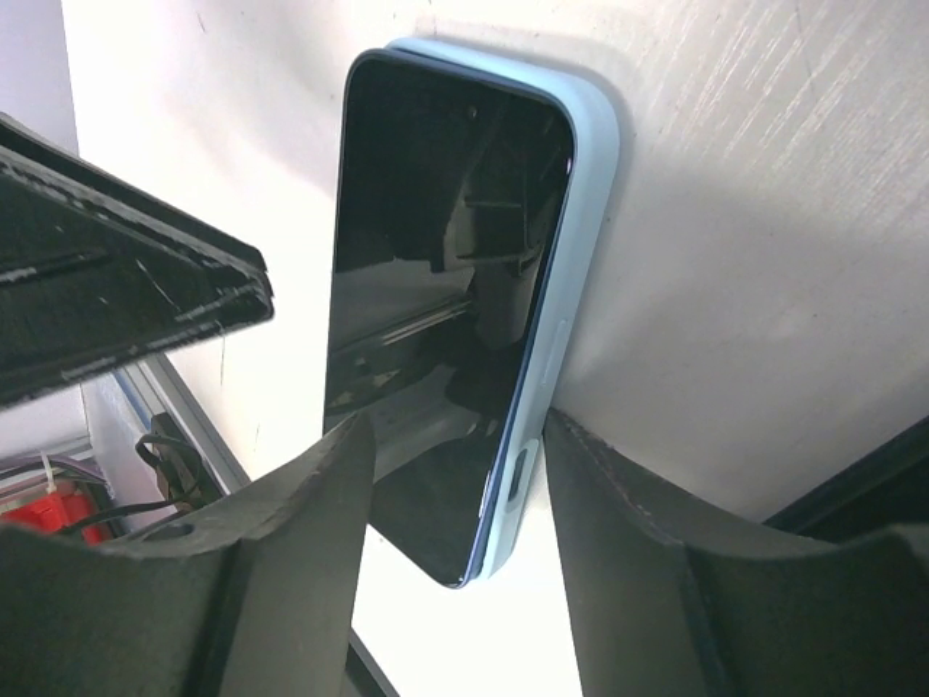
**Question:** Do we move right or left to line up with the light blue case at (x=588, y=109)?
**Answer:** In this image, the light blue case at (x=588, y=109) sits on the gripper's right.

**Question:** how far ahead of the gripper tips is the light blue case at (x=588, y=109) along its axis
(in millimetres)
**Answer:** The light blue case at (x=588, y=109) lies ahead of the gripper tips, along the gripper axis, by 21 mm.

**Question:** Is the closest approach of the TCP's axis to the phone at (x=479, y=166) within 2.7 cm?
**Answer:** no

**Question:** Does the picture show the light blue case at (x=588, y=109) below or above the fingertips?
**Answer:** In the picture, the light blue case at (x=588, y=109) is above the fingertips.

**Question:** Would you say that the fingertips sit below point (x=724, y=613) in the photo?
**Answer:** No.

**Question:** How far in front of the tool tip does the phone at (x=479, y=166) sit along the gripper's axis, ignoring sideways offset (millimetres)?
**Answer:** Along where the gripper points, the separation between its tips and the phone at (x=479, y=166) is 28 mm.

